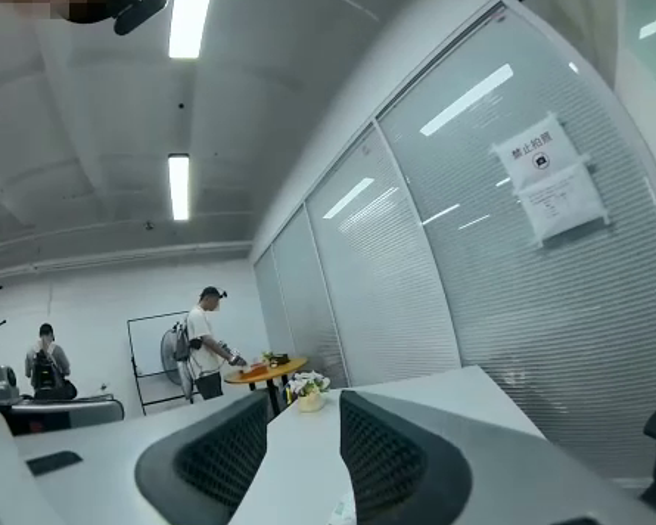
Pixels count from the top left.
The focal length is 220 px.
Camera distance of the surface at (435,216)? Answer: 4.0 feet
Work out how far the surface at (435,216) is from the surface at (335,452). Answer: 4.0 feet
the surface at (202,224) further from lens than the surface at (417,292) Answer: yep
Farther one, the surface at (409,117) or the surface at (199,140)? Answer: the surface at (199,140)
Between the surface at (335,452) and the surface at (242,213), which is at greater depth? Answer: the surface at (242,213)
